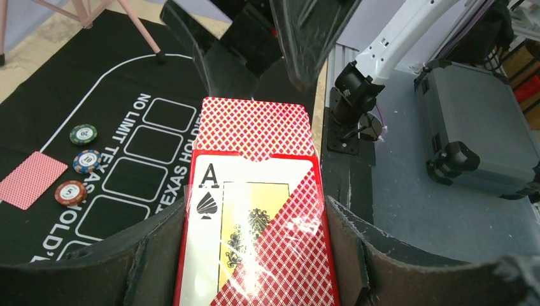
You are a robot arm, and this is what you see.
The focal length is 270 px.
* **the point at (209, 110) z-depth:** 0.153 m
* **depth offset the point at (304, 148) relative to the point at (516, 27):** -0.887 m
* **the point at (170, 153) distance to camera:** 0.526 m
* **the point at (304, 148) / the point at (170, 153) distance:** 0.436 m
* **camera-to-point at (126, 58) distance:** 0.635 m
